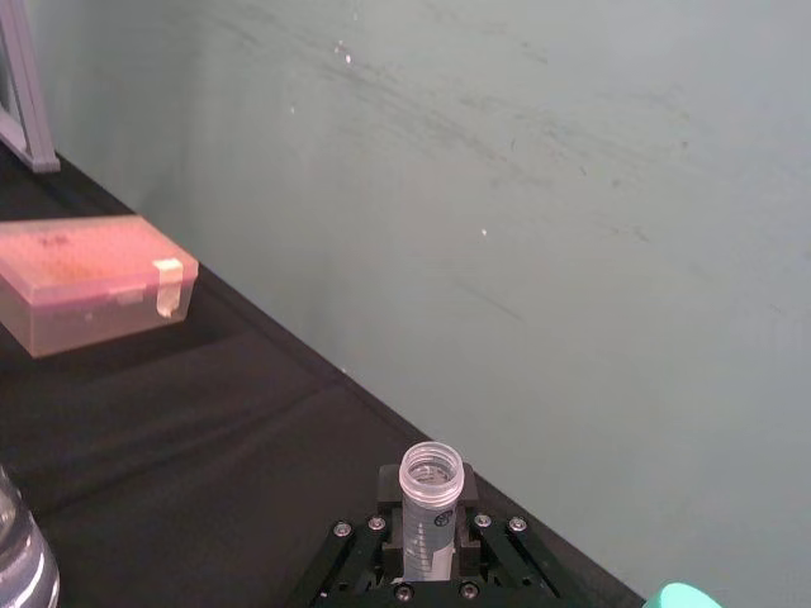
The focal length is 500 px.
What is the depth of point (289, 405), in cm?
36.8
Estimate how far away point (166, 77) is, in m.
0.971
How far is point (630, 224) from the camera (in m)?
0.612
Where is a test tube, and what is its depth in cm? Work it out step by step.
Pixel: (432, 471)
Opposite edges: (403, 511), (454, 511)
Apparent size = 454 - 403 = 51 px
True size ≈ 1.4 cm
Depth = focal length × true size / apparent size = 500 × 1.4 / 51 = 13.7 cm
